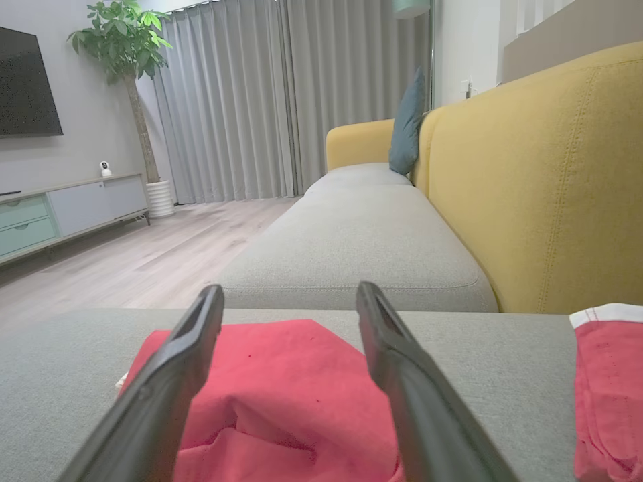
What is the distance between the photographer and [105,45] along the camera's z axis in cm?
280.1

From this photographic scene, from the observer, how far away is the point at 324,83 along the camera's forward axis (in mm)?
3541

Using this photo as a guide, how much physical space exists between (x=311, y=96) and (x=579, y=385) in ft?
12.23

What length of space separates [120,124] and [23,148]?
1.11 metres

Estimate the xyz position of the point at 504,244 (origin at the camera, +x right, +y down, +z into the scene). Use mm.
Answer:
(315, 7, 605)

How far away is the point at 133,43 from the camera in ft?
9.45

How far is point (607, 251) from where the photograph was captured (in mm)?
470

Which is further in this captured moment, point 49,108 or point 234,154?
point 234,154

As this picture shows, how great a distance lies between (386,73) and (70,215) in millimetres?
3083

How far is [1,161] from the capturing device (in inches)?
81.20

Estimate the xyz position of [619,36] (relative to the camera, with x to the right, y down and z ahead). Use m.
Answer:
(0.673, -0.463, 0.811)

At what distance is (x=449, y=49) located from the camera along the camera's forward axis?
2623 millimetres

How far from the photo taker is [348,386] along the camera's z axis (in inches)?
7.04

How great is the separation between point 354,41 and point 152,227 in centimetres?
265.4

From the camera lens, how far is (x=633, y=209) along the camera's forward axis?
1.475ft

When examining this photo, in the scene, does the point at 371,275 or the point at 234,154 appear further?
the point at 234,154

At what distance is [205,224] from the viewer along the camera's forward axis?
286.6 centimetres

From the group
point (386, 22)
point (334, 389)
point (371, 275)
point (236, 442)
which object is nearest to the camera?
point (236, 442)

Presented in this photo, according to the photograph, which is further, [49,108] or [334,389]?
[49,108]

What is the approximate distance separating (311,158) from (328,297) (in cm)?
331.2

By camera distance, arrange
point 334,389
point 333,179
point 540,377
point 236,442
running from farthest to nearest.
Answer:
point 333,179
point 540,377
point 334,389
point 236,442

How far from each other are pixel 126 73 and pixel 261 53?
1350 millimetres

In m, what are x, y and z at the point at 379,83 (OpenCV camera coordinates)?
(0.564, -1.561, 3.478)
